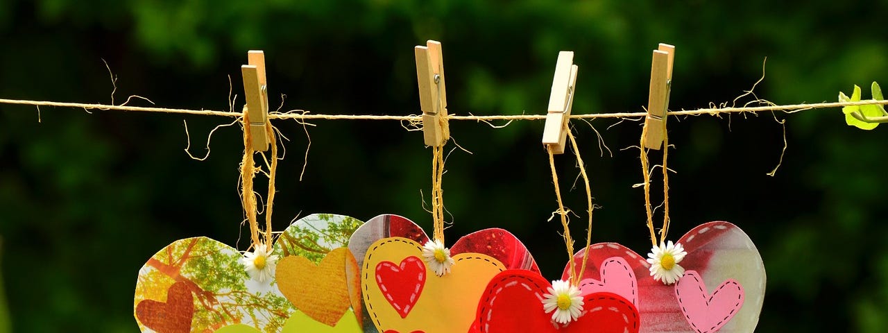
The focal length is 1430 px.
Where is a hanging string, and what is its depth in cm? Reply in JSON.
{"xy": [589, 205], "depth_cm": 94.4}
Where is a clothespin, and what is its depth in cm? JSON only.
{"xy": [659, 95], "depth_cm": 95.4}
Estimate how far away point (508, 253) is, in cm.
102.3
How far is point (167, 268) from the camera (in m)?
1.059
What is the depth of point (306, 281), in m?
1.051
